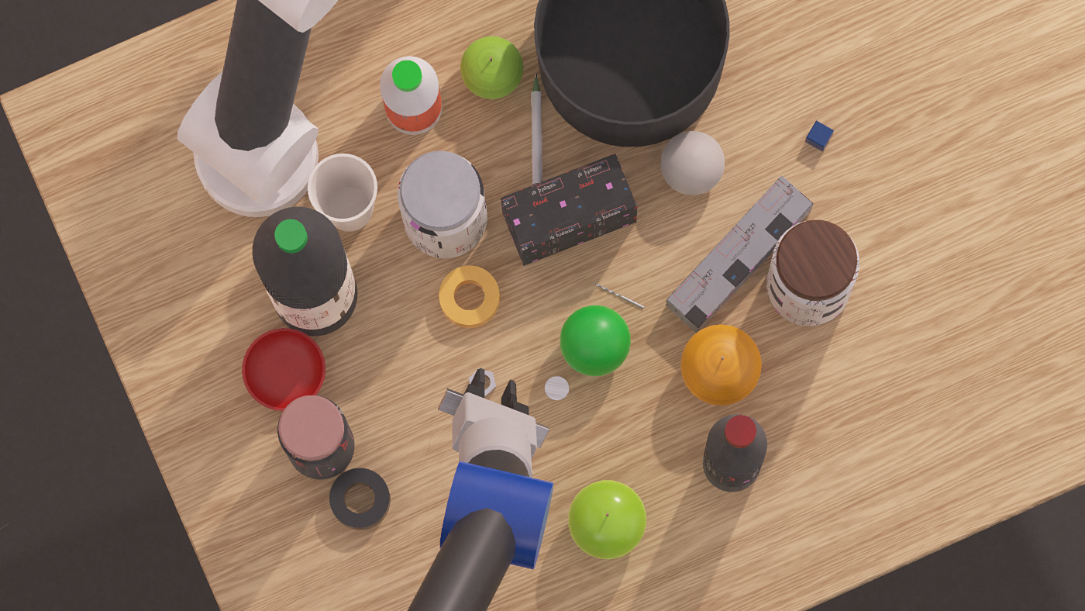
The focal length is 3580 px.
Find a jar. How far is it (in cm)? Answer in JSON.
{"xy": [316, 436], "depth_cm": 355.7}
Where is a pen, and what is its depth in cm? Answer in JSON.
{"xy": [536, 132], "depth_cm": 374.0}
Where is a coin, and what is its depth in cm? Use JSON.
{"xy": [556, 388], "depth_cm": 370.0}
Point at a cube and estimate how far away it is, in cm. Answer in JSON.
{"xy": [819, 136], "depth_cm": 372.4}
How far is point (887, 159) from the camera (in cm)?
374.1
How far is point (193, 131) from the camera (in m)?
3.611
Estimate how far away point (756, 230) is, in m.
3.692
